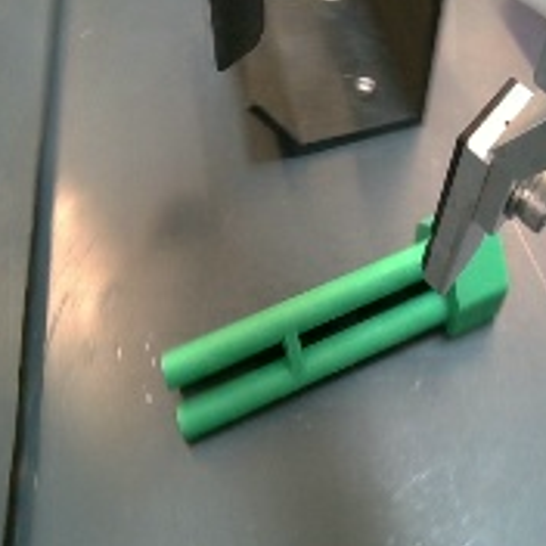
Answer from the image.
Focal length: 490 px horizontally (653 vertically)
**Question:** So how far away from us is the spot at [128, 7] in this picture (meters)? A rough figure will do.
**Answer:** 0.36 m

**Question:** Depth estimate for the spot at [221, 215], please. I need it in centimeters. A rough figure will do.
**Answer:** 27 cm

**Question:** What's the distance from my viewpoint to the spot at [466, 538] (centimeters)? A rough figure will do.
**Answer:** 19 cm

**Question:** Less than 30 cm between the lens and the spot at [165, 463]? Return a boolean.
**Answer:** true

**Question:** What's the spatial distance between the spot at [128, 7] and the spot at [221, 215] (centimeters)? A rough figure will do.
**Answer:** 17 cm

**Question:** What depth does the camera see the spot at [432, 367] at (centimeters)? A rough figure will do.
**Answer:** 22 cm

